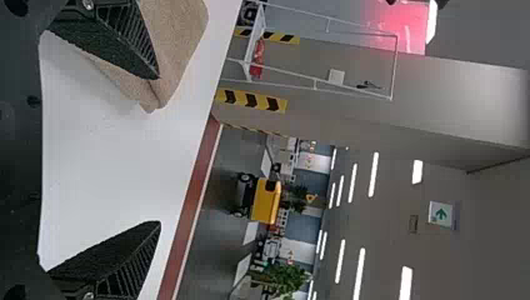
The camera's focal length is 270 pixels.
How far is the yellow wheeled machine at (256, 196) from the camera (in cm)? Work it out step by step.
Physical size ≈ 69.8 cm
Edge pixels: (251, 219), (261, 177)
Apparent size = sqrt((261 - 251)^2 + (219 - 177)^2) = 43 px
Distance from the camera = focal length * physical size / apparent size = 270 * 69.8 / 43 = 438.3 cm
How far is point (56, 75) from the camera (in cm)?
24.5
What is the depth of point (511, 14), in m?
2.695
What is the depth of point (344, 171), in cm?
1017.3
